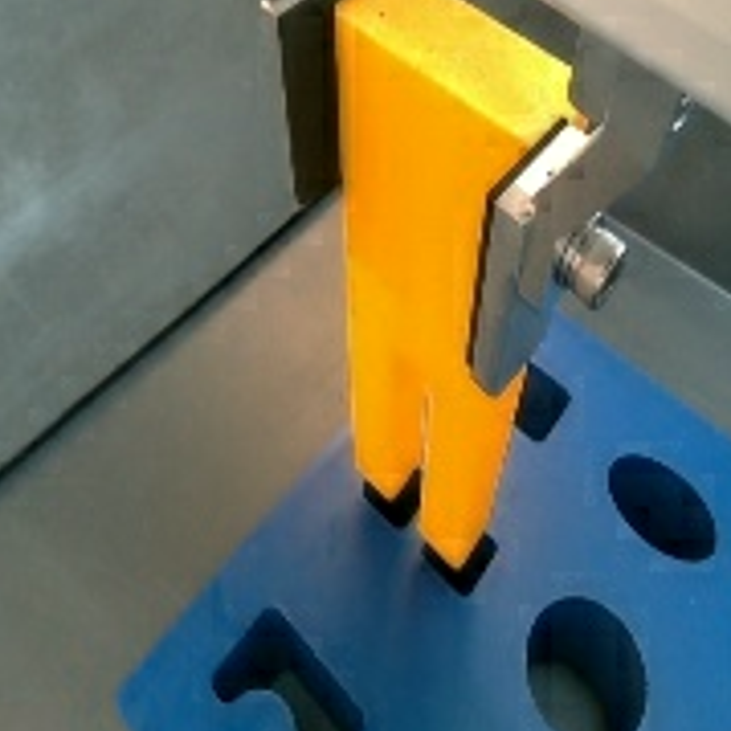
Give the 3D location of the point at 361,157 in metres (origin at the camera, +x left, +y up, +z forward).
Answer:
(0.001, 0.036, 0.146)

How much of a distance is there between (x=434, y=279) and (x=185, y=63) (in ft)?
0.97

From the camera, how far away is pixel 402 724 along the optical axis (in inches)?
8.57

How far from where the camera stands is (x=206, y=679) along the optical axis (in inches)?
8.92

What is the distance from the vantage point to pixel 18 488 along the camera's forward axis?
0.32 metres

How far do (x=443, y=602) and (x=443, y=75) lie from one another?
0.531 feet

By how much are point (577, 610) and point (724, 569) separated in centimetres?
5.9

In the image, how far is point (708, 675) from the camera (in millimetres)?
224

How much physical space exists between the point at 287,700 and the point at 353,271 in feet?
0.52

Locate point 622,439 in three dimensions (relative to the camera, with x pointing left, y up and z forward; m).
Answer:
(-0.112, -0.024, 0.275)

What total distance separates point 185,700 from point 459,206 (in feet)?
0.55

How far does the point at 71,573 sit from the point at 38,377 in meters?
0.08

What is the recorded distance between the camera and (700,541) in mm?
263

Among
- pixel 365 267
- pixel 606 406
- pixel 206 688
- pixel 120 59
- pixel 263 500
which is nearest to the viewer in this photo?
pixel 365 267

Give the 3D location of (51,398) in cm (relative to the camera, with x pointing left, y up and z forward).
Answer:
(16.5, -1.3, 33.6)

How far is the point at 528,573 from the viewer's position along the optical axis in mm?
245

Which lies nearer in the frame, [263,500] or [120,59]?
[263,500]

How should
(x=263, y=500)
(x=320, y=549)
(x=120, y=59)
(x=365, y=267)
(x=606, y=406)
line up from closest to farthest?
1. (x=365, y=267)
2. (x=320, y=549)
3. (x=606, y=406)
4. (x=263, y=500)
5. (x=120, y=59)

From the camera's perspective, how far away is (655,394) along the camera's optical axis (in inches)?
11.26

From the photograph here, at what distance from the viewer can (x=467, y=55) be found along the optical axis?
0.404 feet

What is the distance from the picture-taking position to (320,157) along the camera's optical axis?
0.15m

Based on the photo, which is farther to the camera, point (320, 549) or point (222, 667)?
point (320, 549)

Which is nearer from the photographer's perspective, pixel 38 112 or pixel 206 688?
pixel 206 688
